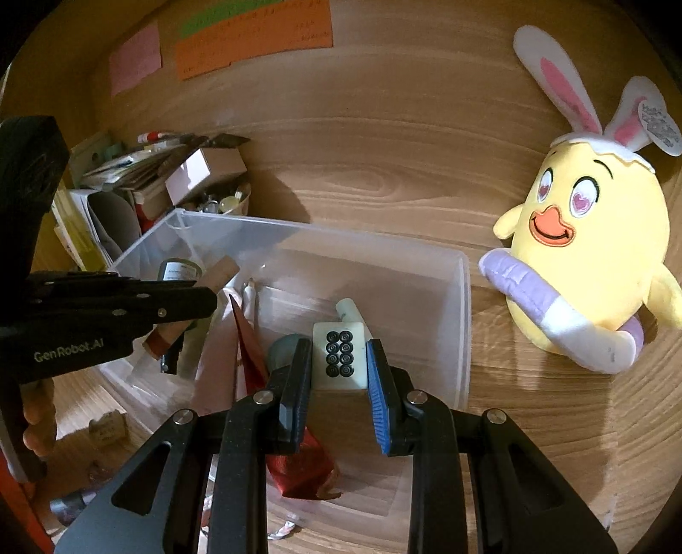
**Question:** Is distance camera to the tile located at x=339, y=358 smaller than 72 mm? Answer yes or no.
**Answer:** No.

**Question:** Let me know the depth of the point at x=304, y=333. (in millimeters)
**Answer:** Approx. 207 mm.

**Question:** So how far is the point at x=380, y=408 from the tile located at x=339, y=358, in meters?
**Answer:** Approx. 0.04 m.

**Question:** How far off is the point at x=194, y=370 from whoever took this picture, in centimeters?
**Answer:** Approx. 18 cm.

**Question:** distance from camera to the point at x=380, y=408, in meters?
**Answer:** Approx. 0.08 m.

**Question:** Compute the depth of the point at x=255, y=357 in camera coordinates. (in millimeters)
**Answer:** Approx. 135 mm.

